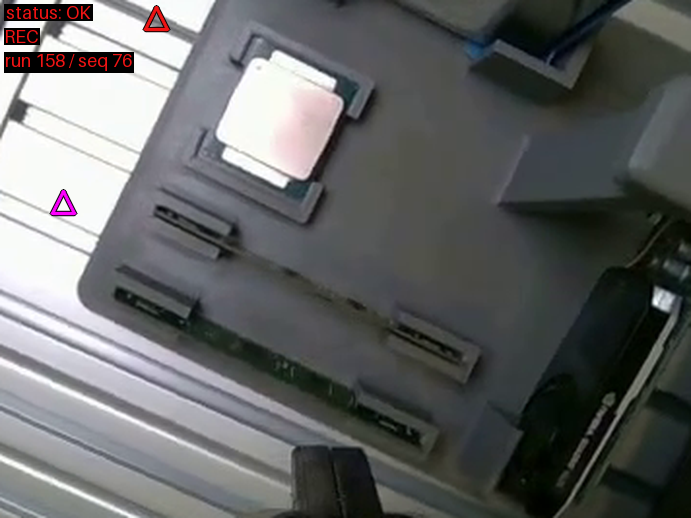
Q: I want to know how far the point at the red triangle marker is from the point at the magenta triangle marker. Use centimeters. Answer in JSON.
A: {"estimate_cm": 8.9}
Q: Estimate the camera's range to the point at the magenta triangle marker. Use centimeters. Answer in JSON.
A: {"estimate_cm": 32.1}
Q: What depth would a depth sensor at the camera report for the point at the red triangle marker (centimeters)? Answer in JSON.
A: {"estimate_cm": 32.1}
